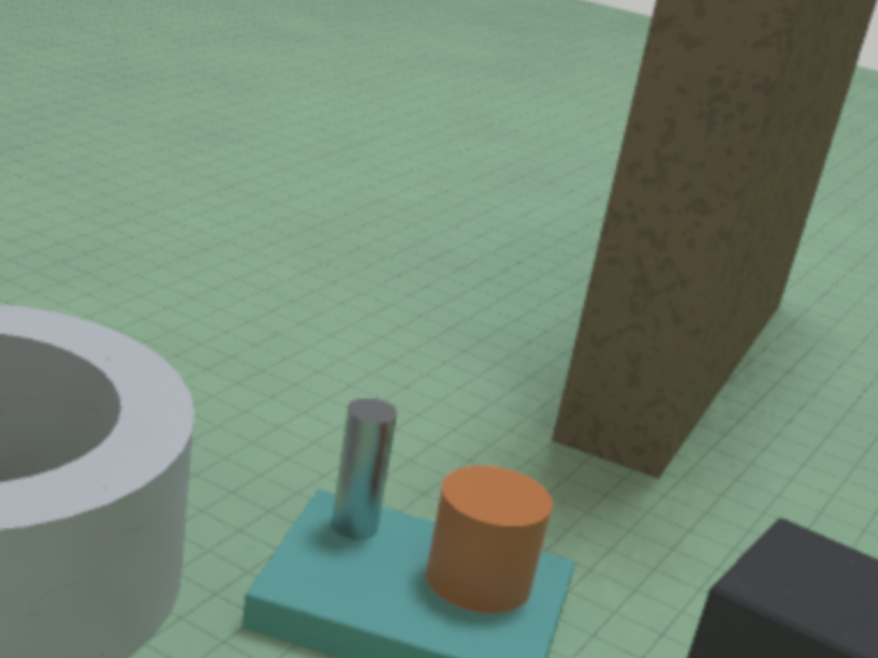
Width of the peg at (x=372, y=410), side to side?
0.5 inches
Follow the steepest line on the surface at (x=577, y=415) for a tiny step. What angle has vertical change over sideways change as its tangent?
90 deg
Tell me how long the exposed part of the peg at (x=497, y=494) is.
1.0 inches
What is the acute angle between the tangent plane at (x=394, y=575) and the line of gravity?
90 deg
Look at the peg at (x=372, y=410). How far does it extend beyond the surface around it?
1.4 inches
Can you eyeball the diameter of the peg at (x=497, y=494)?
1.1 inches
